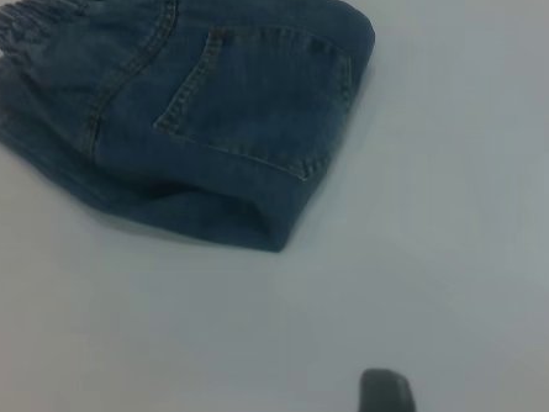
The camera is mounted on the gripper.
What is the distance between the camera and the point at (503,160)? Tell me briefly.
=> Depth: 54.8 centimetres.
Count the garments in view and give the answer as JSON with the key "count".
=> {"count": 1}
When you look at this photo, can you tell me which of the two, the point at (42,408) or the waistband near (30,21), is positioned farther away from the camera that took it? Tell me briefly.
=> Probably the waistband near (30,21).
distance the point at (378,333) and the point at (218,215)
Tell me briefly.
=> 13.0 centimetres
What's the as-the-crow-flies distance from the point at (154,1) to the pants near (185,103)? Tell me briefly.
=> Roughly 10.2 centimetres in a straight line.
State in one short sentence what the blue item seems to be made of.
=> It seems to be made of denim.
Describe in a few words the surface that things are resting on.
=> a plain, pale, smooth surface
